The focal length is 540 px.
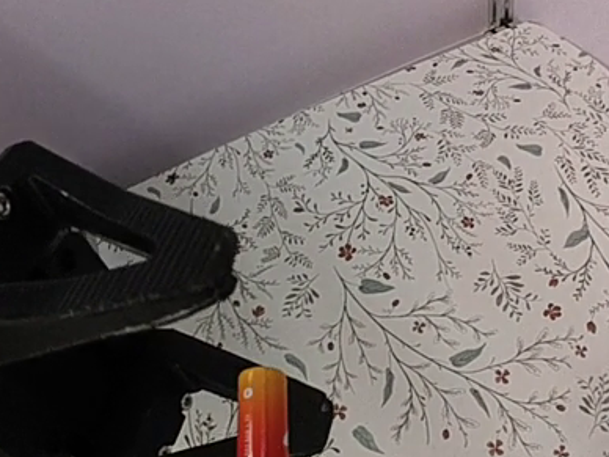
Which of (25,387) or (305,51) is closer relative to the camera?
(25,387)

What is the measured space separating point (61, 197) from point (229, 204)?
0.484 m

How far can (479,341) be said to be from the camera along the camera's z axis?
1.453 ft

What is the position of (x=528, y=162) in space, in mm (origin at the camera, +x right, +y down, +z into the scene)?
(250, -71, 559)

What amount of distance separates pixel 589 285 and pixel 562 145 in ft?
0.619

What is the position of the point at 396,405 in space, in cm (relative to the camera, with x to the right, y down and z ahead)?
(7.7, 14.5, 42.1)

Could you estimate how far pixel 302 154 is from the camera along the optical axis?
633mm

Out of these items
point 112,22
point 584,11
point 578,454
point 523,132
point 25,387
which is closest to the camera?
point 25,387

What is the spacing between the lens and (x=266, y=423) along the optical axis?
0.330ft

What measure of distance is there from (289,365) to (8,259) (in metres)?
0.370

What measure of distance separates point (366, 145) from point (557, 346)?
0.317m

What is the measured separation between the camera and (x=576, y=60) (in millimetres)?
658

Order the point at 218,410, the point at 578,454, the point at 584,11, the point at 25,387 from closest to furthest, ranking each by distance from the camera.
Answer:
the point at 25,387, the point at 578,454, the point at 218,410, the point at 584,11

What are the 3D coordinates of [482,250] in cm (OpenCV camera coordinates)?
(17.3, 2.2, 50.2)

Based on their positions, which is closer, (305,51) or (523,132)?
(523,132)

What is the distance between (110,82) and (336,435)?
0.470 m

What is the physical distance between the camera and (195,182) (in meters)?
0.634

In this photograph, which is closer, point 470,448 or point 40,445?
point 40,445

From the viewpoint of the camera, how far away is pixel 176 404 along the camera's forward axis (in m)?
0.161

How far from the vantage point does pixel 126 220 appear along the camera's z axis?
0.106 meters

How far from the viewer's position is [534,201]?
52.4 cm

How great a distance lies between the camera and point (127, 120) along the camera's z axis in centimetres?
64.3

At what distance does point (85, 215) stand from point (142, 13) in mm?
530
